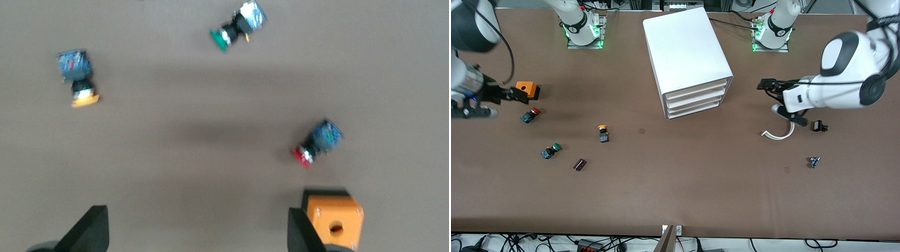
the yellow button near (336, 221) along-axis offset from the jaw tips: 29 cm.
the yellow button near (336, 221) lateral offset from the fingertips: Right 19 cm.
